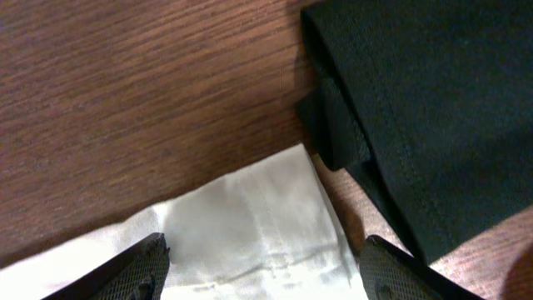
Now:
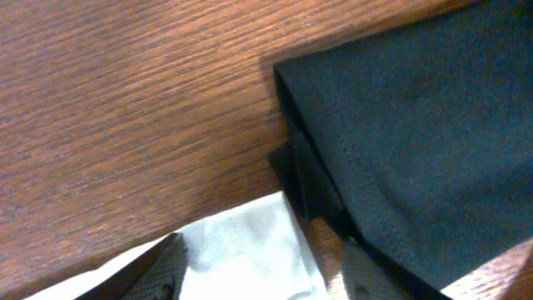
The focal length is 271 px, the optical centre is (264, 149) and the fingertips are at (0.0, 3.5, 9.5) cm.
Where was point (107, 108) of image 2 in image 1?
[125, 56]
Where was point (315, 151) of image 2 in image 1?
[345, 97]
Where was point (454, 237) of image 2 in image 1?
[483, 188]
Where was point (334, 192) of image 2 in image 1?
[363, 141]
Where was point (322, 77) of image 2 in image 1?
[355, 19]
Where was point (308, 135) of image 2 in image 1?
[339, 80]
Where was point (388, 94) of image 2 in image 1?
[424, 36]
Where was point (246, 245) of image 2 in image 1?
[269, 201]
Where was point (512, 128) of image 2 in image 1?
out of view
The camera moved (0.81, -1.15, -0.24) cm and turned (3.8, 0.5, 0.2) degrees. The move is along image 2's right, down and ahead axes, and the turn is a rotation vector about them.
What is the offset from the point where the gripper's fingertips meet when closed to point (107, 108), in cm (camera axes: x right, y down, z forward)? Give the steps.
In image 1: (125, 56)
Lens distortion: small
Corrected for the turn = (125, 56) rotated by (-3.8, -0.5, -0.2) degrees = (125, 76)
Disparity in y = 76 − 108 = -32 px
Pixels from centre = 76 − 149 = -73 px
Depth = (focal length × move down − pixels from centre × move ahead) / disparity = (271 × (-1.15) − (-73) × (-0.24)) / (-32) = (-311.65 − 17.52) / (-32) = -329.17 / (-32) = 10.3 cm
Right of the camera = (x − centre x) × depth / focal length = (107 − 264) × 10.3 / 271 = -6.0 cm
Down from the camera = (y − centre y) × depth / focal length = (108 − 149) × 10.3 / 271 = -1.6 cm
Offset = (right, down, depth) − fingertips = (-6.0, -1.6, 10.3) − (0.0, 3.5, 9.5) = (-6.0, -5.1, 0.8) cm
Between the fingers? no
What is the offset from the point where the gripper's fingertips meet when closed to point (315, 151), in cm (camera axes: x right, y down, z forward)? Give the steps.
In image 1: (345, 97)
Lens distortion: small
Corrected for the turn = (345, 97) rotated by (-3.8, -0.5, -0.2) degrees = (341, 115)
Disparity in y = 115 − 151 = -36 px
Pixels from centre = 115 − 149 = -34 px
Depth = (focal length × move down − pixels from centre × move ahead) / disparity = (271 × (-1.15) − (-34) × (-0.24)) / (-36) = (-311.65 − 8.16) / (-36) = -319.81 / (-36) = 8.9 cm
Right of the camera = (x − centre x) × depth / focal length = (315 − 264) × 8.9 / 271 = 1.7 cm
Down from the camera = (y − centre y) × depth / focal length = (151 − 149) × 8.9 / 271 = 0.1 cm
Offset = (right, down, depth) − fingertips = (1.7, 0.1, 8.9) − (0.0, 3.5, 9.5) = (1.7, -3.4, -0.6) cm
Between the fingers? no
